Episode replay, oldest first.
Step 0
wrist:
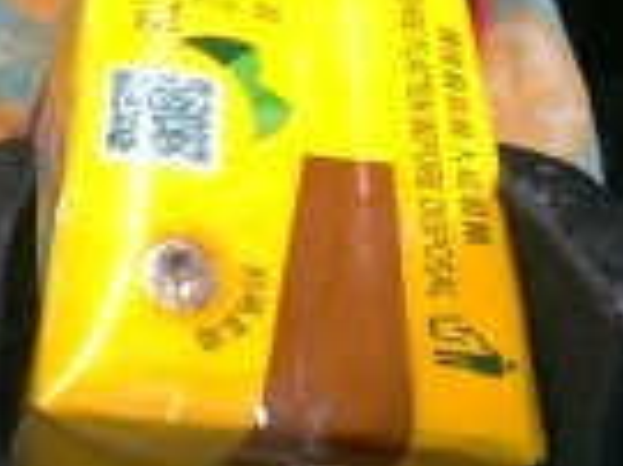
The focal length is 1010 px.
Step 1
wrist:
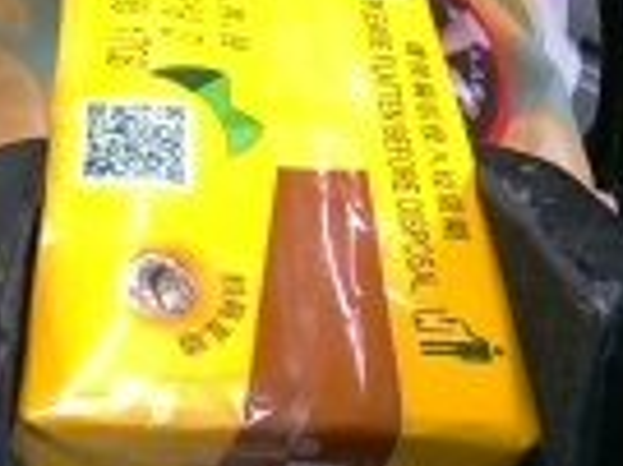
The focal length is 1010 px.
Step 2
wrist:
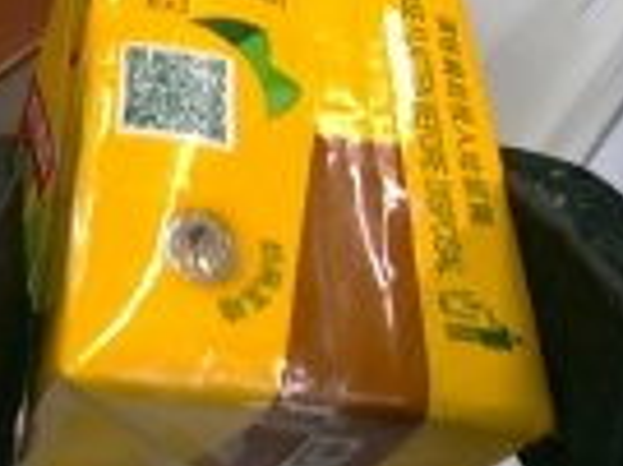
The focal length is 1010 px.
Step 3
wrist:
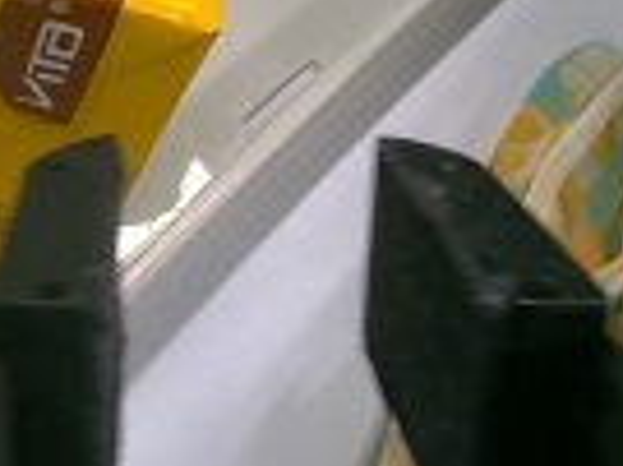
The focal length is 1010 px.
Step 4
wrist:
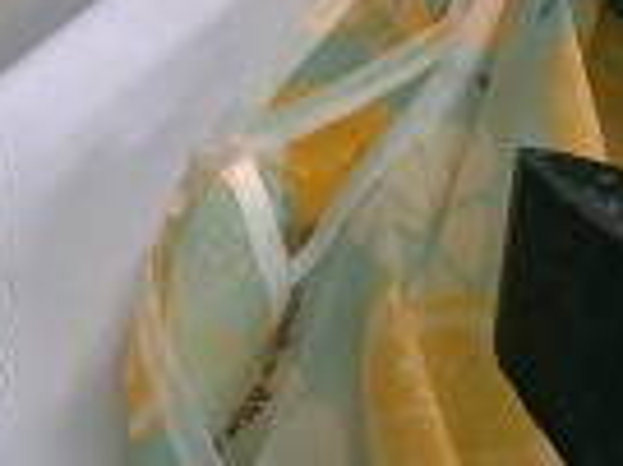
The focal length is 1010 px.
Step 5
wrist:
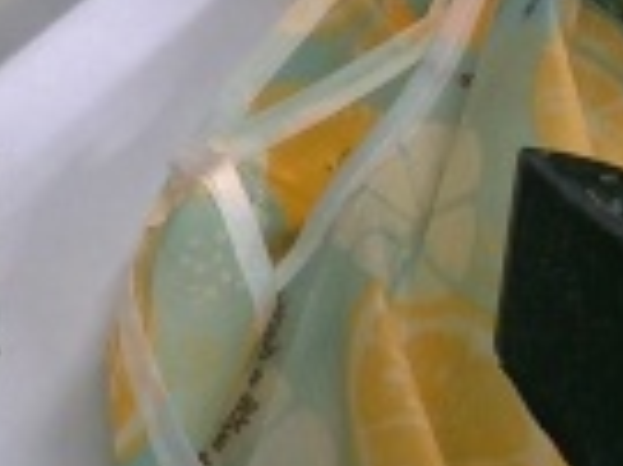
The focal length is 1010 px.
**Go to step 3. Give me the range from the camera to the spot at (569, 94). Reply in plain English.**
0.301 m.

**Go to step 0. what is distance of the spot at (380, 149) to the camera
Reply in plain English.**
The spot at (380, 149) sits about 0.096 m away.

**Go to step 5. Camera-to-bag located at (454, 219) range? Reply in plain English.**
It's about 0.164 m away.

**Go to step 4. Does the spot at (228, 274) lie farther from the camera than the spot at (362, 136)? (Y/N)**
N

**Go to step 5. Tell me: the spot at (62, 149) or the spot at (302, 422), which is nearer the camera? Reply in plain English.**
The spot at (302, 422) is the nearer one.

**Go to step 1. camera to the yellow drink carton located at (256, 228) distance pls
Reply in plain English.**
Depth: 0.092 m.

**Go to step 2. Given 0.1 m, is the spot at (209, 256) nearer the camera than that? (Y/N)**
Y

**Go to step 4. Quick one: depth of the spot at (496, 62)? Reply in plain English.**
0.179 m, roughly.

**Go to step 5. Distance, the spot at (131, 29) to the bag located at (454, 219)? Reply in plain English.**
Roughly 0.101 m in a straight line.

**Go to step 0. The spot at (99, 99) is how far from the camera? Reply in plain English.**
Depth: 0.088 m.

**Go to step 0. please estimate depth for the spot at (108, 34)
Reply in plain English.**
Its depth is about 0.092 m.

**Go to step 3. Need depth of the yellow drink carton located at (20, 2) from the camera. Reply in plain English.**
Depth: 0.104 m.

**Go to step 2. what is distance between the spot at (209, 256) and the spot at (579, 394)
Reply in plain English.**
That's roughly 0.030 m.

